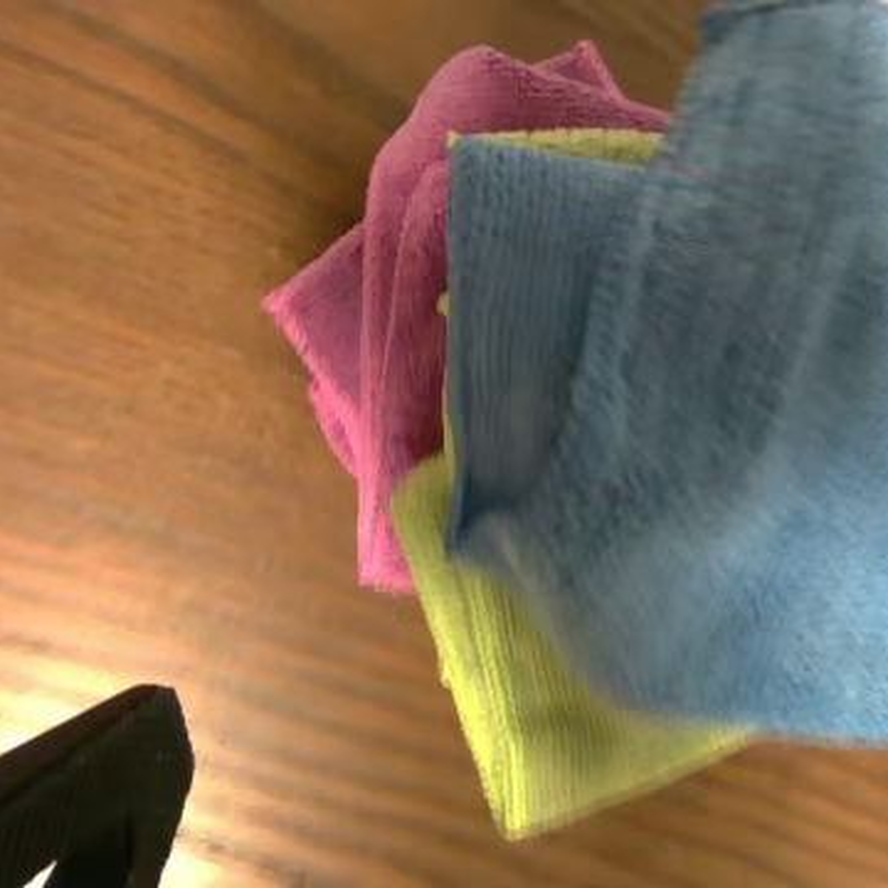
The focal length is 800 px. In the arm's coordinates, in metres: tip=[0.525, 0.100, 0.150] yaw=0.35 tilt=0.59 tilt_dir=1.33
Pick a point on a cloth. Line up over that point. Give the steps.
Cloth: pixel (854, 349)
Going straight down, the gripper lands at: (419, 610)
Offset right in the picture ≈ 0.064 m
Offset up in the picture ≈ 0.052 m
Picture right, in the arm's axes = (cos(yaw), sin(yaw)) = (cos(0.35), sin(0.35)) = (0.939, 0.343)
Picture up, in the arm's axes = (-sin(yaw), cos(yaw)) = (-0.343, 0.939)
Move = offset right * picture right + offset up * picture up = 0.064 * (0.939, 0.343) + 0.052 * (-0.343, 0.939) = (0.042, 0.071) m
Goal = tip + move = (0.525, 0.100) + (0.042, 0.071) = (0.567, 0.171) m
Length of the move = sqrt(0.042^2 + 0.071^2) = 0.082 m
Lined up to begin with (within 0.02 m)? 0.082 >= 0.02, so no
